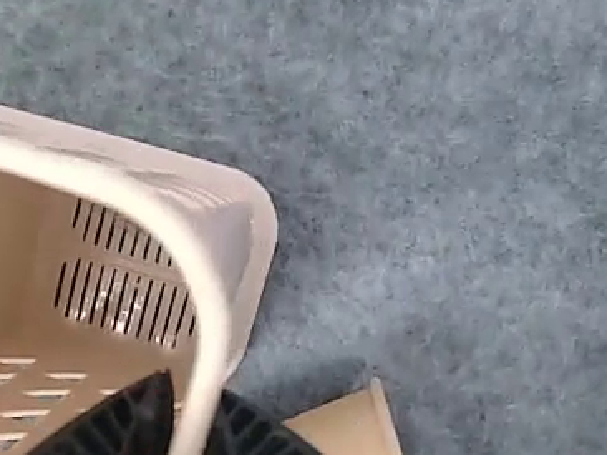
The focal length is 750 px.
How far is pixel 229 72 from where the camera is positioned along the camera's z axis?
0.829 ft

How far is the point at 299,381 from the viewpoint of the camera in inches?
9.96

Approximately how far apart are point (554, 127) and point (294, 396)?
122mm

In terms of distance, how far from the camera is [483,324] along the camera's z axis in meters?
0.26

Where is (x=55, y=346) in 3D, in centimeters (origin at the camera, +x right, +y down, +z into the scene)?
(-7.9, 3.8, 23.1)

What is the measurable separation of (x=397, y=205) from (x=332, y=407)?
0.07 m

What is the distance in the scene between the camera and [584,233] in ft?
0.85

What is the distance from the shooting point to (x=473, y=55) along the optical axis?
0.845 feet

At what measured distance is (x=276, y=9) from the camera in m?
0.25

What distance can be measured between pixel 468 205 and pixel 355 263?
41 millimetres

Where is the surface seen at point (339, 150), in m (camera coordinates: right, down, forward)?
(0.012, -0.025, 0.254)

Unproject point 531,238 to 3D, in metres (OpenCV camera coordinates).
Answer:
(0.074, 0.004, 0.258)

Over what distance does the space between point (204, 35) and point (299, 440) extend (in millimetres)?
172

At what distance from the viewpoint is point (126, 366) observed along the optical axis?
22.9 cm

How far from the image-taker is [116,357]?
0.764ft

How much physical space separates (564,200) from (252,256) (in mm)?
103

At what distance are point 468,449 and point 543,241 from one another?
7.3 centimetres

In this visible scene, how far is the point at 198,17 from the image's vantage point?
0.828 feet
